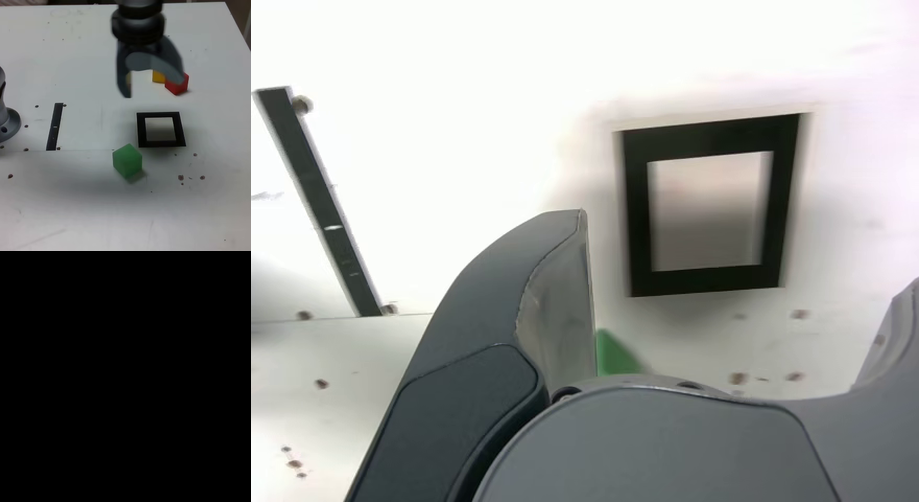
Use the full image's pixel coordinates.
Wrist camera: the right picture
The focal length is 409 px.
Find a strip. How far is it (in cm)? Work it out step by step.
Pixel: (319, 205)
Endpoints: (269, 88), (368, 316)
Size in the image = sqrt((368 - 269)^2 + (316 - 88)^2) = 249 px
Actual size ≈ 14.9 cm
Distance = focal length * actual size / size in the image = 409 * 14.9 / 249 = 24.5 cm
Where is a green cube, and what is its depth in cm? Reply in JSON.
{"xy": [615, 354], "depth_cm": 28.4}
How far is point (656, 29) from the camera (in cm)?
19.4
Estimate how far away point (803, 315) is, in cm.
26.6
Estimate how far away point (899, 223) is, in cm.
23.4
